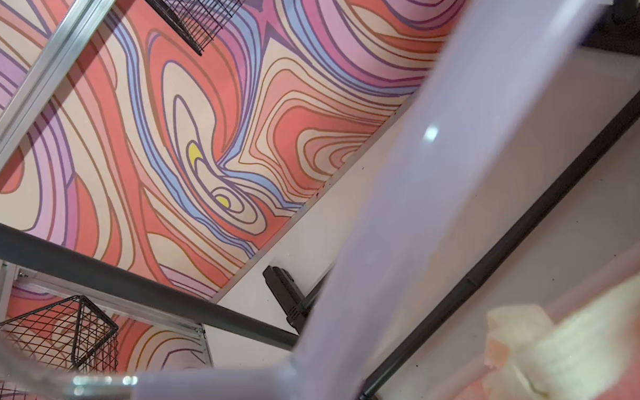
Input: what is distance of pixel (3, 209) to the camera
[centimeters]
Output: 47.0 cm.
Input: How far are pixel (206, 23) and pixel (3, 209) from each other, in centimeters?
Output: 39.2 cm.
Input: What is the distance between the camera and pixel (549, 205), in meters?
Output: 0.466 m.
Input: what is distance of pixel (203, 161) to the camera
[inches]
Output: 23.2 in.
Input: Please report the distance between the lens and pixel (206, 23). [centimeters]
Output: 49.5 cm.
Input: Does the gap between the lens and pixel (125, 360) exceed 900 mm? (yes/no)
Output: No.
